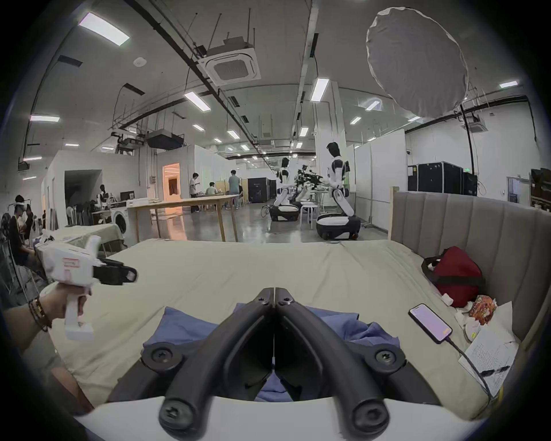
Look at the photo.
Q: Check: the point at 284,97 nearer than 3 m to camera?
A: no
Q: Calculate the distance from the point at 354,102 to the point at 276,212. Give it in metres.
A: Approximately 6.420 m.
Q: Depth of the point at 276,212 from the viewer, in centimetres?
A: The point at 276,212 sits about 381.7 cm away.
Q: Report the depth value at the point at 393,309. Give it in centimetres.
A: 36.2 cm from the camera.
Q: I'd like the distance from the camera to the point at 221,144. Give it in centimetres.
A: 796.6 cm.
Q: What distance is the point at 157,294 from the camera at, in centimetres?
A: About 47.0 cm.
